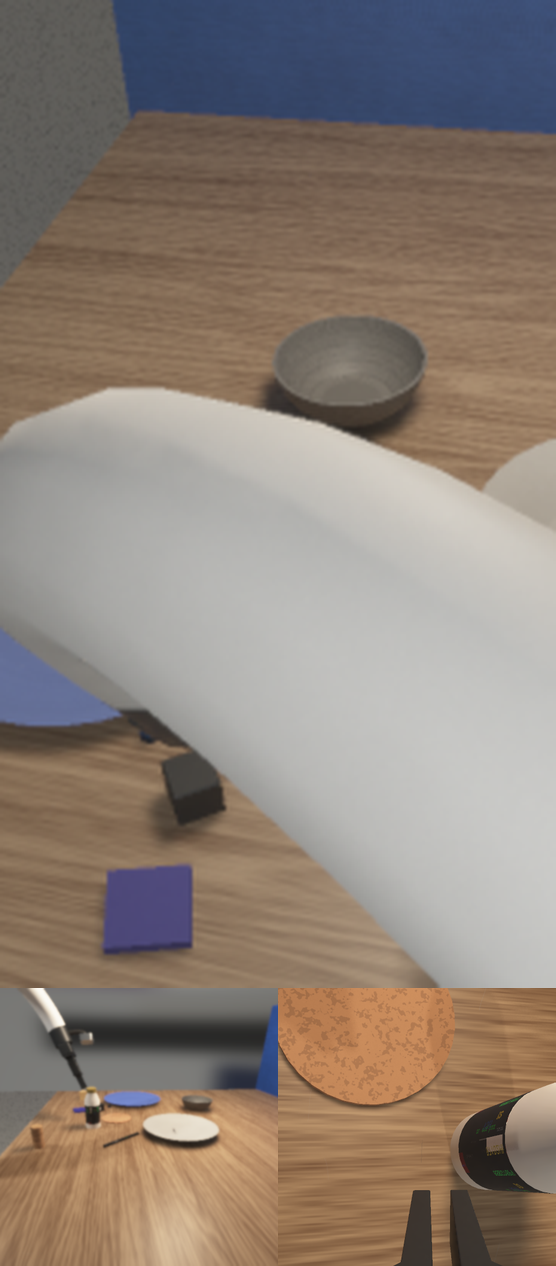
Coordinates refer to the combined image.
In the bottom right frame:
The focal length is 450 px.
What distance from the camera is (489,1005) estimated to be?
0.912ft

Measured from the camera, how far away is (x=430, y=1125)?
0.260 metres

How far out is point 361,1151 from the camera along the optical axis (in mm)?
249

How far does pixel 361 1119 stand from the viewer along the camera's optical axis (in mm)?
251

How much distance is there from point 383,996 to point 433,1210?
125mm

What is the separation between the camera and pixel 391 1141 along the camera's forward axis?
0.832 ft

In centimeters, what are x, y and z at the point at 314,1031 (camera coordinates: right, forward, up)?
(-5.5, 24.6, 5.1)

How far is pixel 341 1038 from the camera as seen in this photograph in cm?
24.9

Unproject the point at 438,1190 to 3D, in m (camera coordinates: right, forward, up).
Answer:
(0.012, 0.257, -0.036)

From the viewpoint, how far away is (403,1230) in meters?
0.250

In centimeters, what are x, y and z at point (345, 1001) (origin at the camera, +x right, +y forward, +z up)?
(-4.0, 25.2, 6.9)

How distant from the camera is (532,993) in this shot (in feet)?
0.940

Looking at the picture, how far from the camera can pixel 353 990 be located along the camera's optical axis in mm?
254

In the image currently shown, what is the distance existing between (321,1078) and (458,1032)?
0.282 feet
